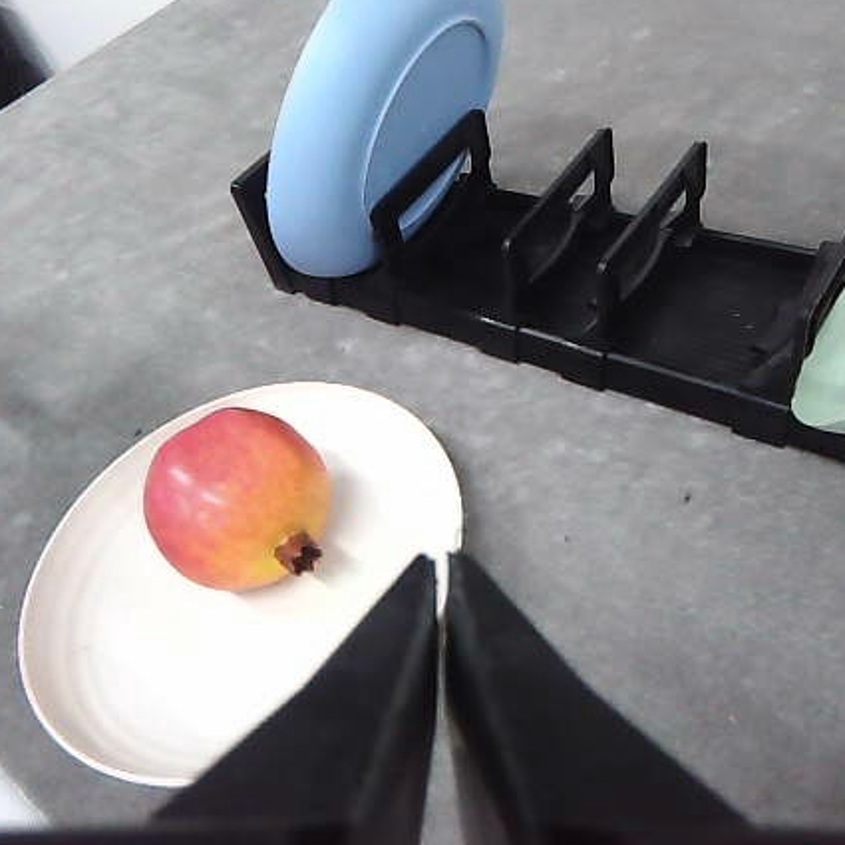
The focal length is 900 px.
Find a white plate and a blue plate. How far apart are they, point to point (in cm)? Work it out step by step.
White plate: pixel (150, 669), depth ~ 39.0 cm
Blue plate: pixel (402, 52), depth ~ 42.2 cm
Difference across the image ~ 29.8 cm
Depth difference = 42.2 - 39.0 = 3.2 cm
Total distance = sqrt(difference across the image**2 + depth difference**2) = sqrt(29.8**2 + 3.2**2) = 30.0 cm
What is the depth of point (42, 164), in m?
0.77
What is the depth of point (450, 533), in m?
0.39
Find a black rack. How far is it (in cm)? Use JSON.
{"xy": [671, 311], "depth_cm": 47.1}
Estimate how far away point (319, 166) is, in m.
0.43
